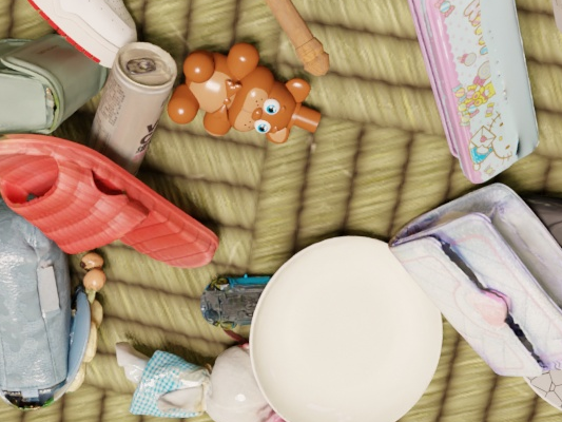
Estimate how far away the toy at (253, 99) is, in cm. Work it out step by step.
Edge pixels: (183, 71), (321, 118)
Physical size: about 12.6 cm
Size in pixels = sqrt((321 - 183)^2 + (118 - 71)^2) = 146 px
Focal length: about 970 px
Depth = focal length * physical size / size in pixels = 970 * 12.6 / 146 = 83.7 cm
